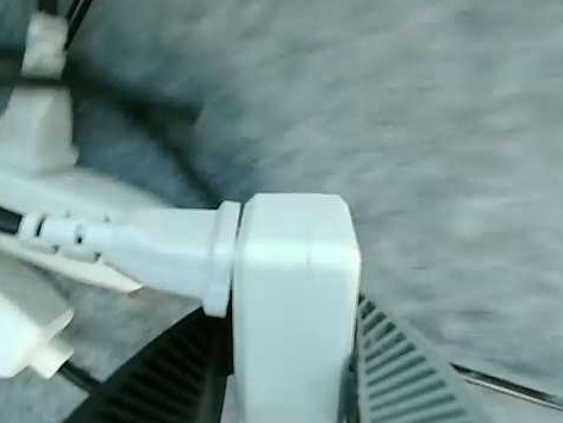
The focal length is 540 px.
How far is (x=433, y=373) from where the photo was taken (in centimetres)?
9.9

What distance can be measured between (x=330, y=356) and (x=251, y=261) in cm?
2.5

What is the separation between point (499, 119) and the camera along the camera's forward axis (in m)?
0.16

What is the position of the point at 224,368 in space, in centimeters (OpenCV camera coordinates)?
(-1.2, 3.3, 11.3)

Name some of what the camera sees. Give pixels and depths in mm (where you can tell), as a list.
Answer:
- white two-prong plug (158, 248)
- white socket block (295, 341): 104 mm

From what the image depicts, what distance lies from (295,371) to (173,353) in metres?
0.02

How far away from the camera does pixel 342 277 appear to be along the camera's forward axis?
0.324 ft

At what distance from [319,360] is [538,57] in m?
0.11

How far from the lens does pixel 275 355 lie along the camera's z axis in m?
0.10

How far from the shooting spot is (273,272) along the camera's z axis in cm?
9.9

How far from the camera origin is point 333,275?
0.324 ft

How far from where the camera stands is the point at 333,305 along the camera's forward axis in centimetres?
10.1

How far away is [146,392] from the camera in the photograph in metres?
0.09

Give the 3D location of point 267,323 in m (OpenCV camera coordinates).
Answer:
(-0.003, 0.021, 0.103)
